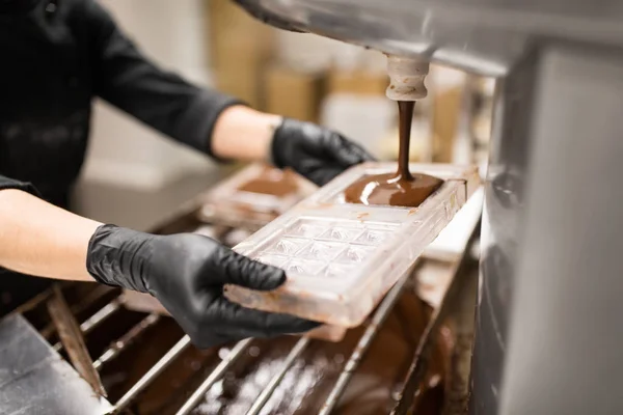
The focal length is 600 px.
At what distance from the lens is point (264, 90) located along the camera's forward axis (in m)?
3.49

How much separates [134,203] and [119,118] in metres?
0.53

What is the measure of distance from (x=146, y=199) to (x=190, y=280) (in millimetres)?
2858

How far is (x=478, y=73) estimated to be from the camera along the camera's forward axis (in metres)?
0.56

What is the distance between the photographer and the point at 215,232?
130cm

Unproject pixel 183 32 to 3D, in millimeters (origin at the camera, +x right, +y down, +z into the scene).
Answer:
(-742, -1013, 3451)

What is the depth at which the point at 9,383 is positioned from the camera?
73 centimetres

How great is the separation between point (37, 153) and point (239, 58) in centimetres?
250

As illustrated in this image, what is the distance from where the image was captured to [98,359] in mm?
885

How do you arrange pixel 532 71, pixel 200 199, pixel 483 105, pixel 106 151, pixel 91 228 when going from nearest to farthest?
pixel 532 71
pixel 91 228
pixel 200 199
pixel 483 105
pixel 106 151

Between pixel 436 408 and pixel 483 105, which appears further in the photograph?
pixel 483 105

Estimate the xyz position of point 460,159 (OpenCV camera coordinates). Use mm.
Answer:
(459, -149, 1839)

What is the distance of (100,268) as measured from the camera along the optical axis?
65 centimetres

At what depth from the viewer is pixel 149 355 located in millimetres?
945

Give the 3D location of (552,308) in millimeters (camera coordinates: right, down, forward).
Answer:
(219, 92, 541)

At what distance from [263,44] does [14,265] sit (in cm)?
295

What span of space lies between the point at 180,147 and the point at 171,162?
4.7 inches

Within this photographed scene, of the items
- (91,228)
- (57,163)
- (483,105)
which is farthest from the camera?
(483,105)

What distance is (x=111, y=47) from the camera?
120 cm

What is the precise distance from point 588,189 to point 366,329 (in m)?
0.58

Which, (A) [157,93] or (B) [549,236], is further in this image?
(A) [157,93]

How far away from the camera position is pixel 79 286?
1054 mm

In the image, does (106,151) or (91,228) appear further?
(106,151)
